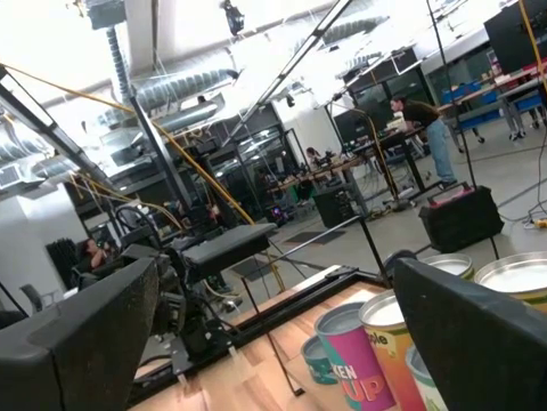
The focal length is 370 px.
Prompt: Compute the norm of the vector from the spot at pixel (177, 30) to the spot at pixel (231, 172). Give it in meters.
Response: 1.9 m

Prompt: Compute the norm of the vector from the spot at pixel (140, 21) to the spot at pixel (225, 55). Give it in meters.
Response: 1.4 m

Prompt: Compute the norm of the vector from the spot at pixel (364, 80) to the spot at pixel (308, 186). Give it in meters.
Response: 1.6 m

